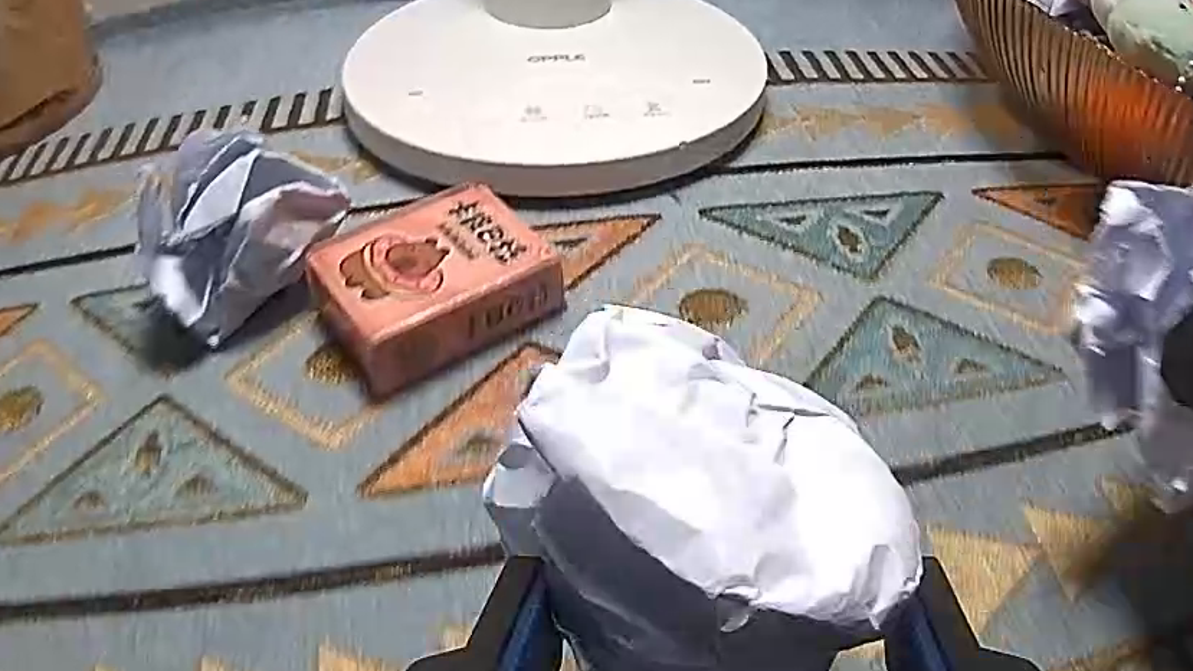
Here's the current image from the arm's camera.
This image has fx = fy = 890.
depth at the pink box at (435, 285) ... 209 millimeters
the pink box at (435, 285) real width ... 60 millimeters
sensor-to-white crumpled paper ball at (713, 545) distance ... 91 millimeters
